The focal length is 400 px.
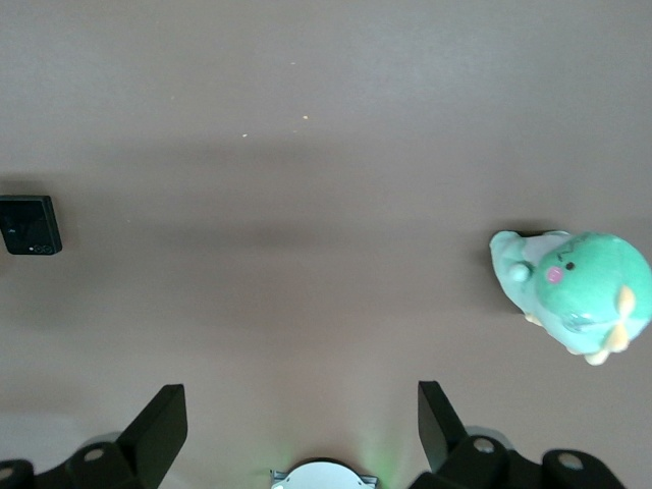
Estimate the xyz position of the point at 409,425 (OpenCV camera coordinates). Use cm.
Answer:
(13.2, 29.4, 64.3)

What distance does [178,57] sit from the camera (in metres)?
0.47

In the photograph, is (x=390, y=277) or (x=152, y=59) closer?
(x=152, y=59)

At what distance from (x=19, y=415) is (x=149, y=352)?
286 millimetres

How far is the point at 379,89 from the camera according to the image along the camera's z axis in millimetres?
469

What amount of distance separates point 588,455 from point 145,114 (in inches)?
21.22

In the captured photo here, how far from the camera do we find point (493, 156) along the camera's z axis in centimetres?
49.0

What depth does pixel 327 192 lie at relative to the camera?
0.52m

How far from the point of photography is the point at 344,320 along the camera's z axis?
58.0cm

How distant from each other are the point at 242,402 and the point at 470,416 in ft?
1.21

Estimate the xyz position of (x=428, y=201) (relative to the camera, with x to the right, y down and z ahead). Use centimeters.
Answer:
(13.0, -5.9, 51.4)

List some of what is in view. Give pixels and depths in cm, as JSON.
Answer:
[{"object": "phone", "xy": [29, 224], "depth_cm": 53.4}]

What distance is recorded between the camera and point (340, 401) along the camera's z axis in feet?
2.08

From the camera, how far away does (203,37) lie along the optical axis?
458 mm

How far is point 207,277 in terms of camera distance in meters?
0.57

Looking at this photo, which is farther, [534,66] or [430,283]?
[430,283]

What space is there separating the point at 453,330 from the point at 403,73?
1.180 ft
